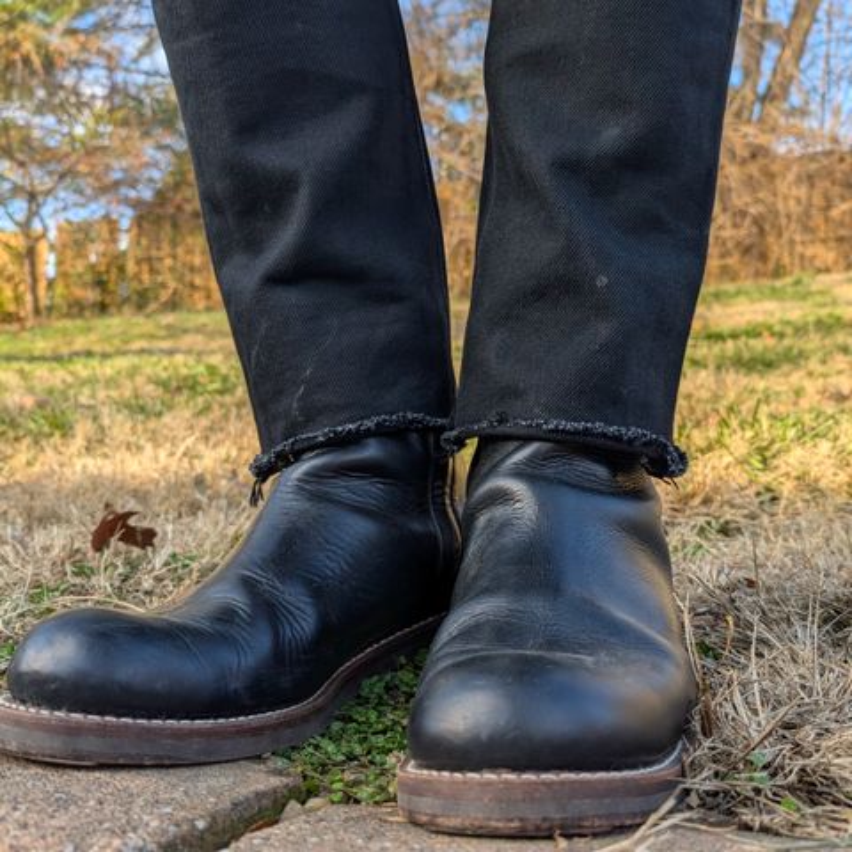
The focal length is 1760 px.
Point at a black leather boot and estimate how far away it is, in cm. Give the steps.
Location: (552, 654)
Opposite edges: (524, 831), (581, 448)
Apparent size = sqrt((581 - 524)**2 + (831 - 448)**2) = 387 px
Real size ~ 16.1 cm
Depth = focal length * real size / apparent size = 1760 * 16.1 / 387 = 73.2 cm
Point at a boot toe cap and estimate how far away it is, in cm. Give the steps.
Location: (91, 666)
Opposite edges: (13, 661), (178, 682)
Apparent size = sqrt((178 - 13)**2 + (682 - 661)**2) = 166 px
Real size ~ 7.2 cm
Depth = focal length * real size / apparent size = 1760 * 7.2 / 166 = 76.3 cm
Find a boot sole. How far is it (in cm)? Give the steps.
Location: (536, 797)
Opposite edges: (398, 801), (675, 790)
Apparent size = sqrt((675 - 398)**2 + (801 - 790)**2) = 277 px
Real size ~ 10.9 cm
Depth = focal length * real size / apparent size = 1760 * 10.9 / 277 = 69.3 cm
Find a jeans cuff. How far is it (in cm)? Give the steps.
Location: (584, 433)
Opposite edges: (446, 432), (686, 455)
Apparent size = sqrt((686 - 446)**2 + (455 - 432)**2) = 241 px
Real size ~ 11.3 cm
Depth = focal length * real size / apparent size = 1760 * 11.3 / 241 = 82.5 cm
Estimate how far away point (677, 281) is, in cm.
82.6
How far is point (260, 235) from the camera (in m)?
0.889
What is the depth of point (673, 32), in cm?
80.6
